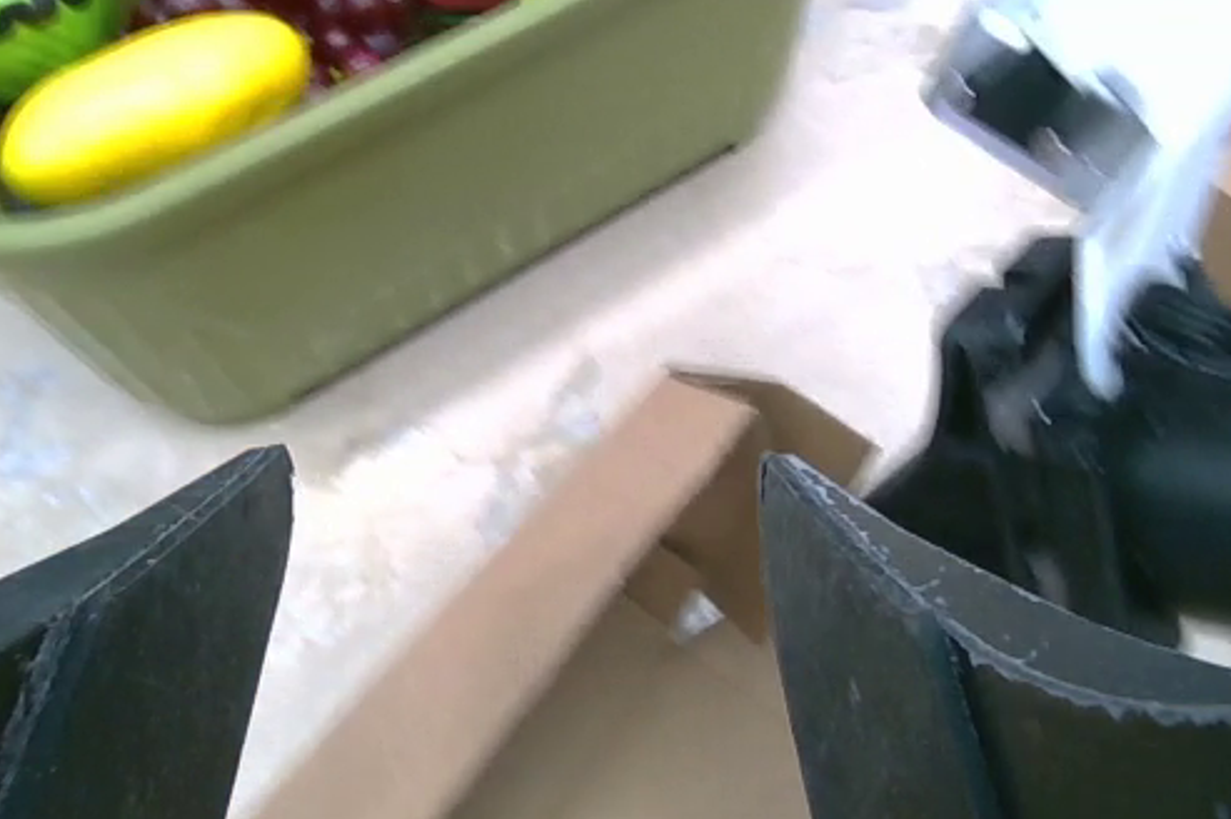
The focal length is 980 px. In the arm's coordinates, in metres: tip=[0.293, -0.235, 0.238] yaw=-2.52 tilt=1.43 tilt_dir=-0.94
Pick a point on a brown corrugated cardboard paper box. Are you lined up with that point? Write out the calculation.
Brown corrugated cardboard paper box: at (555, 752)
Going straight down, the gripper lands at: (556, 611)
Gap right in the picture ≈ -0.012 m
Gap up in the picture ≈ -0.003 m
Picture right, in the arm's axes = (cos(yaw), sin(yaw)) = (cos(-2.52), sin(-2.52)) = (-0.813, -0.582)
Picture up, in the arm's axes = (-sin(yaw), cos(yaw)) = (0.582, -0.813)
Move = gap right × picture right + gap up × picture up = -0.012 × (-0.813, -0.582) + (-0.003) × (0.582, -0.813) = (0.008, 0.009) m
Target = tip + move = (0.293, -0.235) + (0.008, 0.009) = (0.301, -0.226) m
Distance to move = √(0.008² + 0.009²) = 0.012 m
Lined up (within 0.02 m)? 0.012 < 0.02, so yes
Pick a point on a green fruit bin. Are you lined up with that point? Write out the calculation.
Green fruit bin: at (223, 285)
Going straight down, the gripper lands at: (556, 611)
Gap right in the picture ≈ -0.109 m
Gap up in the picture ≈ 0.116 m
Picture right, in the arm's axes = (cos(yaw), sin(yaw)) = (cos(-2.52), sin(-2.52)) = (-0.813, -0.582)
Picture up, in the arm's axes = (-sin(yaw), cos(yaw)) = (0.582, -0.813)
Move = gap right × picture right + gap up × picture up = -0.109 × (-0.813, -0.582) + 0.116 × (0.582, -0.813) = (0.156, -0.031) m
Target = tip + move = (0.293, -0.235) + (0.156, -0.031) = (0.449, -0.266) m
Distance to move = √(0.156² + (-0.031)²) = 0.159 m
Lined up (within 0.02 m)? 0.159 ≥ 0.02, so no
